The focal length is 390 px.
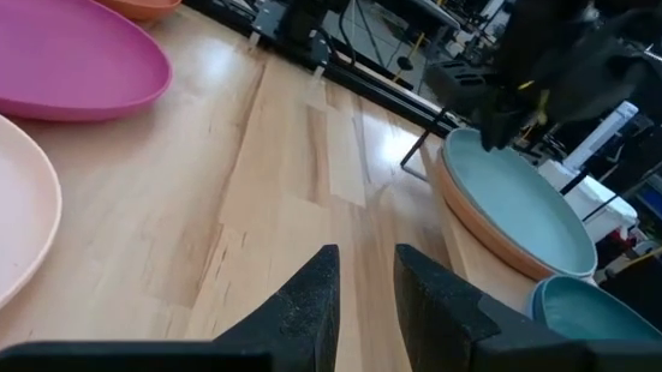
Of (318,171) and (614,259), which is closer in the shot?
(318,171)

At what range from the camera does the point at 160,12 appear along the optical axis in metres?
0.428

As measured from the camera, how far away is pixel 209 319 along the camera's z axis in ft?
0.700

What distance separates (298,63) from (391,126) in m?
0.171

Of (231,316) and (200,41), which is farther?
(200,41)

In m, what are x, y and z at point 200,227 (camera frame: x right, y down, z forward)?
(-0.087, 0.028, 0.259)

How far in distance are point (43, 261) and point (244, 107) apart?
0.258m

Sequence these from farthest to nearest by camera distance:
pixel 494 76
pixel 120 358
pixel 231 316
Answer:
pixel 494 76 > pixel 231 316 > pixel 120 358

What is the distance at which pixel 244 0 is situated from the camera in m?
0.615

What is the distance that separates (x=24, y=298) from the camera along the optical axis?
6.91 inches

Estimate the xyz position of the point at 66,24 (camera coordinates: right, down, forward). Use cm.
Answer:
(-23.3, -14.3, 34.5)

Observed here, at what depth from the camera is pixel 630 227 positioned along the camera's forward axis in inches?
95.45

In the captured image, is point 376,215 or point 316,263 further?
point 376,215

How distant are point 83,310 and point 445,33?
3.474 ft

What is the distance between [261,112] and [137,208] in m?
0.207

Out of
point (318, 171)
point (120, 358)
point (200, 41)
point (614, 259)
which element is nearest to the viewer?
point (120, 358)

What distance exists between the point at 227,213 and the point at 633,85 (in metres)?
0.329

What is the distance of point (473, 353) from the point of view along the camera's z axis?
61 millimetres

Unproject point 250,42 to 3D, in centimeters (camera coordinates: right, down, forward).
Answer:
(-11.4, -20.4, 55.6)

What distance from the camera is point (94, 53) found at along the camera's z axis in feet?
1.115

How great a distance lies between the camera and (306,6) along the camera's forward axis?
1.851 ft

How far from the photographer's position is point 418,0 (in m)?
1.018

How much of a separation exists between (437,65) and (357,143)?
165mm
